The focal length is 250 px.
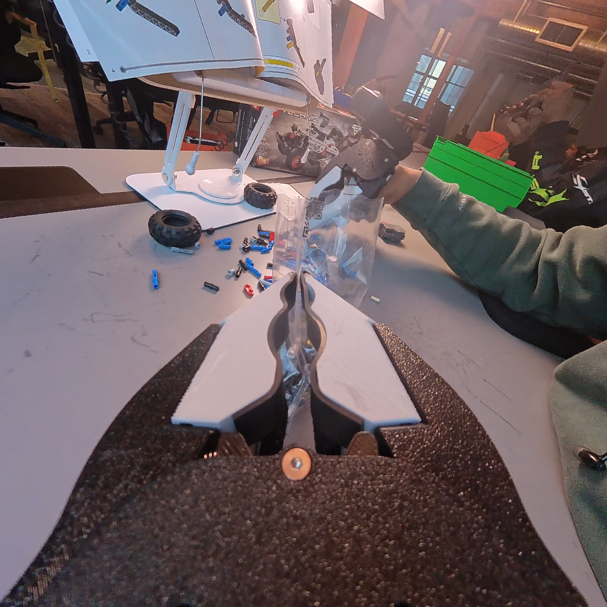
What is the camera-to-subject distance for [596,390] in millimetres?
266

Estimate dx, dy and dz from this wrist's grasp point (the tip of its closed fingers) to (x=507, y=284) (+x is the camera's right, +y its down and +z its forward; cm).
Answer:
(32.2, -1.6, 24.9)

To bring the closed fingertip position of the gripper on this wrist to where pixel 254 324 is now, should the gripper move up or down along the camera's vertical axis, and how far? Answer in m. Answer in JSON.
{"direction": "down", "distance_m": 0.022}

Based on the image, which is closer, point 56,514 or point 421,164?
point 56,514

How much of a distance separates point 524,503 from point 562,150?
141.7 centimetres

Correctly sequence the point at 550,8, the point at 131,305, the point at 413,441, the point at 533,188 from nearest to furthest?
the point at 413,441 → the point at 131,305 → the point at 533,188 → the point at 550,8

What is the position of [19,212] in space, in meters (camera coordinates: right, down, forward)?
(-0.298, -0.095, 0.267)

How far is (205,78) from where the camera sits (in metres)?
0.25

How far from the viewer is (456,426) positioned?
2.50 inches

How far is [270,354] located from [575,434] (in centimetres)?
34.6

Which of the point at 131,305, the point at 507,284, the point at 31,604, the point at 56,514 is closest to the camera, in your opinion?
the point at 31,604

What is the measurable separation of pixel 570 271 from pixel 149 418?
50.6 centimetres

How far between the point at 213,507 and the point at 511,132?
249.5 cm

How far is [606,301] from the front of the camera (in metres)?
0.34

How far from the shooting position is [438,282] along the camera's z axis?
17.39 inches

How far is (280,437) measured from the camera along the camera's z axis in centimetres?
18.4

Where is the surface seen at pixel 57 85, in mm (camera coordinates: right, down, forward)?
(-2343, -2076, 2421)

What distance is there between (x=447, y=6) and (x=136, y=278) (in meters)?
6.40

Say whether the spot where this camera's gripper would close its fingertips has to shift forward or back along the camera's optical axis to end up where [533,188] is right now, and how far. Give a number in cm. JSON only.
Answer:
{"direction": "forward", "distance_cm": 77.6}

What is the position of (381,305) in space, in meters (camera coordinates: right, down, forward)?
(0.105, 0.002, 0.343)

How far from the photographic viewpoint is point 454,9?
403.7 centimetres

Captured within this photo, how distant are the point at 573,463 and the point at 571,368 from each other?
120 mm

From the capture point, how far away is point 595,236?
0.34 meters

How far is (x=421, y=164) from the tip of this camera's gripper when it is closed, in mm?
1053

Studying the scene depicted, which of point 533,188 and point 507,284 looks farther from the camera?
point 533,188

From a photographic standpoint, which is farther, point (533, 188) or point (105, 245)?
point (533, 188)

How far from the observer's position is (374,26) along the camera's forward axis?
61.0 cm
